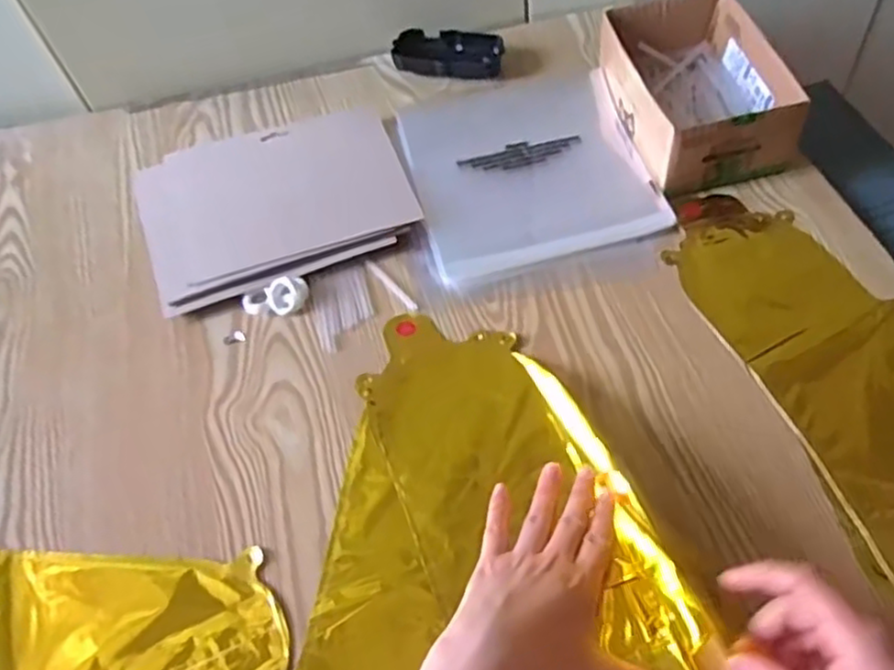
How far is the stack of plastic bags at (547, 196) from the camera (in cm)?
63.8
